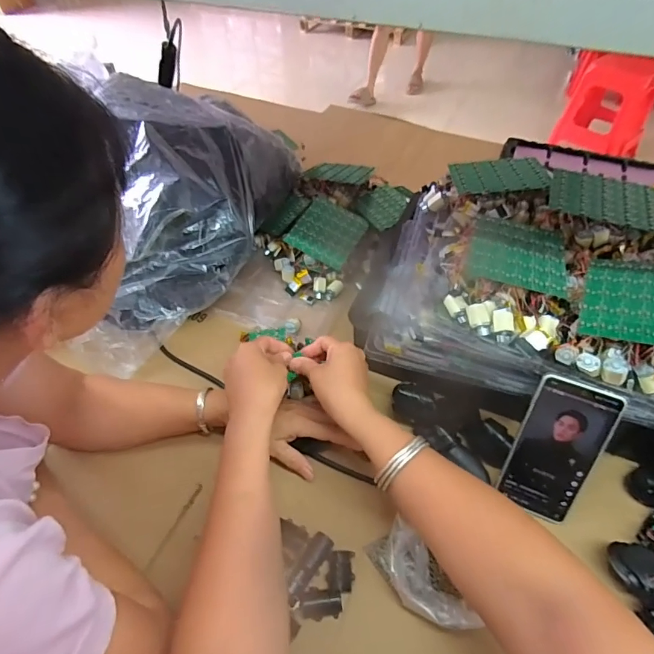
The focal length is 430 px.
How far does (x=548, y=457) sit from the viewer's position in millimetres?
468

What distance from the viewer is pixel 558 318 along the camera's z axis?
471 millimetres

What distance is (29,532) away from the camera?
0.805ft

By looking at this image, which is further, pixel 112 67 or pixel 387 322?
pixel 112 67

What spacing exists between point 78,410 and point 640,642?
56.1 centimetres

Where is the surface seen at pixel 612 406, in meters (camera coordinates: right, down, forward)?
(0.281, 0.078, 0.428)

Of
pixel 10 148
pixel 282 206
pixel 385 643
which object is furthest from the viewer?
pixel 282 206

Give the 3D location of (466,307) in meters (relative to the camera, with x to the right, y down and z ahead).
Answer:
(0.154, -0.021, 0.483)

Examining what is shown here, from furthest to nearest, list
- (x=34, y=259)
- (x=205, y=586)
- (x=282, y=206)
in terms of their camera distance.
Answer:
1. (x=282, y=206)
2. (x=205, y=586)
3. (x=34, y=259)

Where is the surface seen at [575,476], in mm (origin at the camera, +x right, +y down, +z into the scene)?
(264, 159, 462)

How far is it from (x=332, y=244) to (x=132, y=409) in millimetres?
397

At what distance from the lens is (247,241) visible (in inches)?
27.11

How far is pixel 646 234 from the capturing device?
538 mm

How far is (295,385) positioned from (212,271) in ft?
0.724

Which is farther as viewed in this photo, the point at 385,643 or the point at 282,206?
the point at 282,206

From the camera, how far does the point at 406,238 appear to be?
25.40 inches

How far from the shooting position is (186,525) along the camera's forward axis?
0.489 metres

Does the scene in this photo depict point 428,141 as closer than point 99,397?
No

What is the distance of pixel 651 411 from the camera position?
439 millimetres

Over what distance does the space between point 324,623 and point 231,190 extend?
1.909ft

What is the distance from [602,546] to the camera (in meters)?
0.465

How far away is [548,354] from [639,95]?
2.419m

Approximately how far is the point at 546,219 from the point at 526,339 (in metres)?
0.202
